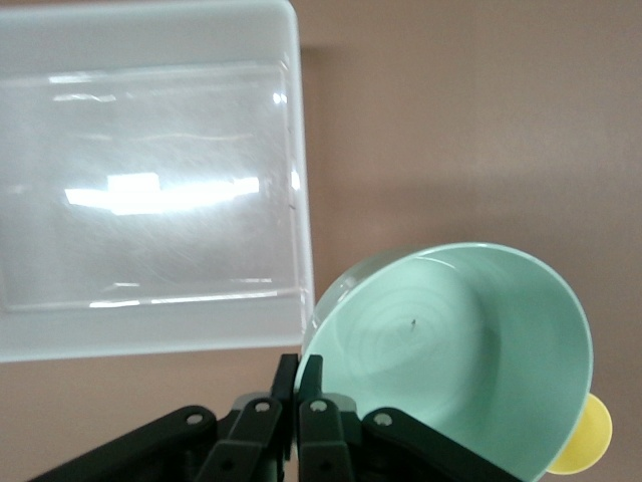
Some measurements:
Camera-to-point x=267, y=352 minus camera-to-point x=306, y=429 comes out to 0.283 m.
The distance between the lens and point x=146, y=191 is 0.362 m.
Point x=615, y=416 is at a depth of 0.408 m.
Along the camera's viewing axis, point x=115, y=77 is 0.347 m out.
